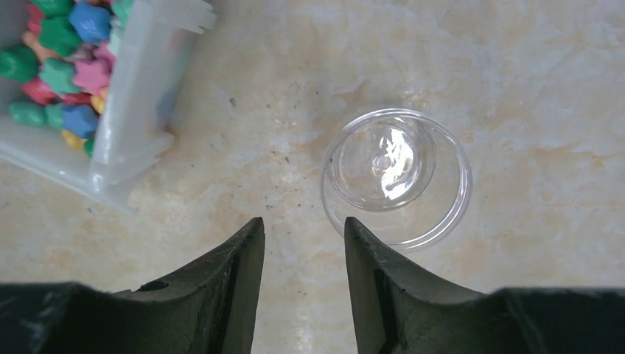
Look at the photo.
Seen from the camera, point (27, 272) lies at a depth of 11 inches.
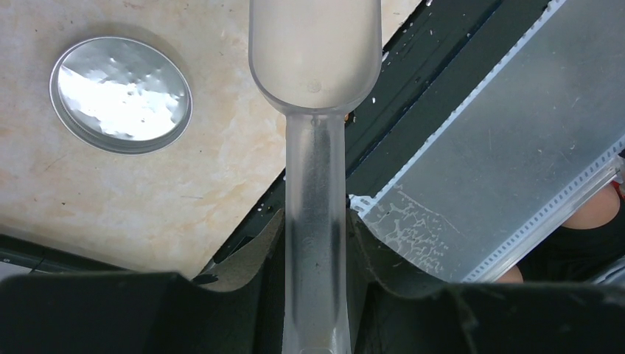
Seen from the camera, point (145, 105) lies at a depth of 9 inches.
